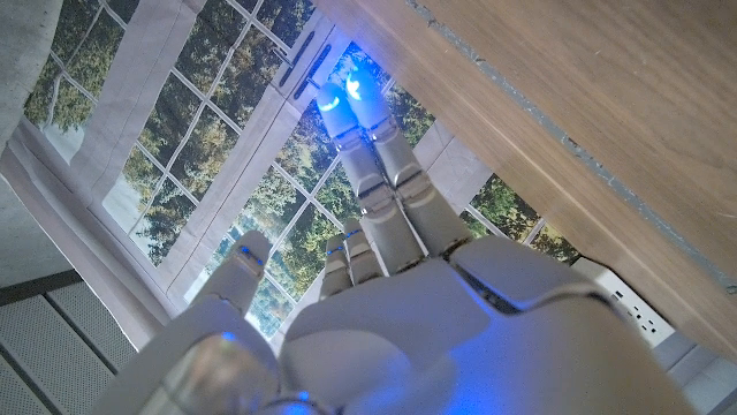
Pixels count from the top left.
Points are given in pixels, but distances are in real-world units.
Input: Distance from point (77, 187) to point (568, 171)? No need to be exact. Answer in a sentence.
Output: Point (77, 187) lies at a distance from point (568, 171) of about 1100 millimeters.
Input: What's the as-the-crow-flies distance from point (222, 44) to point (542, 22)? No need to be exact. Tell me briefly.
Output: The straight-line distance between point (222, 44) and point (542, 22) is 653 millimeters.
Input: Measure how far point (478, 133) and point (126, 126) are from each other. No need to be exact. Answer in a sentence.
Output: Taking depth into account, point (478, 133) and point (126, 126) are 835 millimeters apart.
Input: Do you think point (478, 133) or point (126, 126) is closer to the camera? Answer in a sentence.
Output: Of point (478, 133) and point (126, 126), the camera is closer to point (478, 133).
